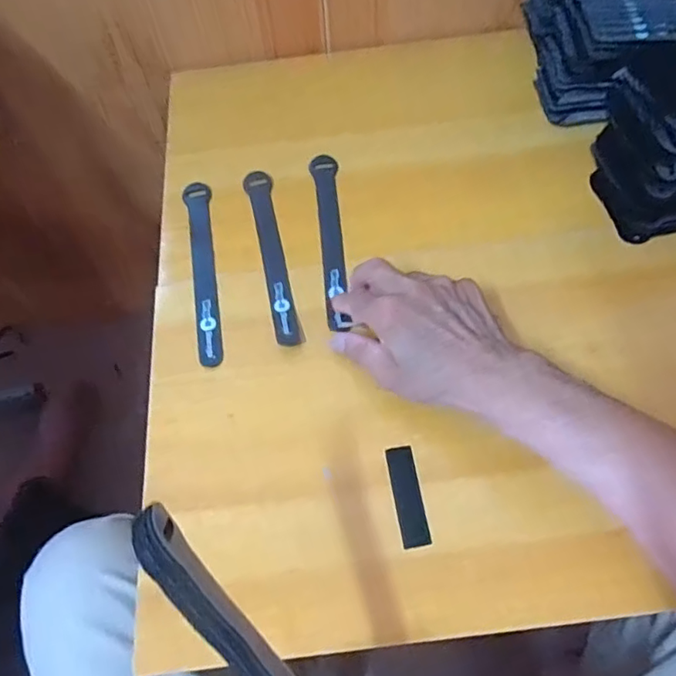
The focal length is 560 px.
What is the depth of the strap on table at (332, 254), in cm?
50.3
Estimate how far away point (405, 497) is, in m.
0.386
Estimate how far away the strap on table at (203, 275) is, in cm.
49.6
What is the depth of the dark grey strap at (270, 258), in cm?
49.8
